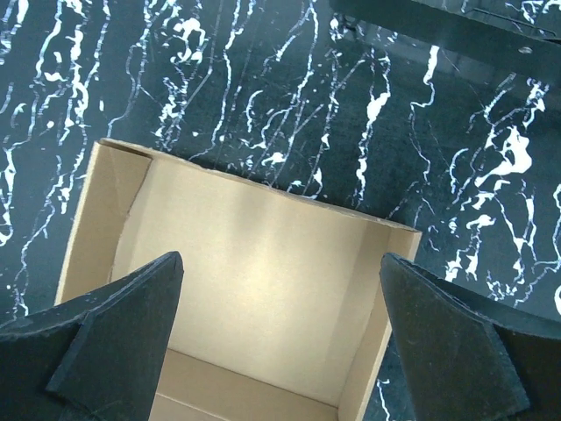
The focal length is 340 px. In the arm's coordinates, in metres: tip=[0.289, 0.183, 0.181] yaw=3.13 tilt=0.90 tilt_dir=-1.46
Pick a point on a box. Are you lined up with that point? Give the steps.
Box: at (281, 331)
Where the gripper would land, going straight down: (309, 238)
Offset right in the image ≈ -0.026 m
Offset up in the image ≈ -0.086 m
Image right, in the arm's axes = (cos(yaw), sin(yaw)) = (cos(3.13), sin(3.13)) = (-1.000, 0.012)
Image up, in the arm's axes = (-sin(yaw), cos(yaw)) = (-0.012, -1.000)
Move = offset right × image right + offset up × image up = -0.026 × (-1.000, 0.012) + (-0.086) × (-0.012, -1.000) = (0.027, 0.086) m
Goal = tip + move = (0.289, 0.183) + (0.027, 0.086) = (0.316, 0.269) m
Length of the move = √(0.027² + 0.086²) = 0.090 m
Lined up (within 0.02 m)? 0.090 ≥ 0.02, so no
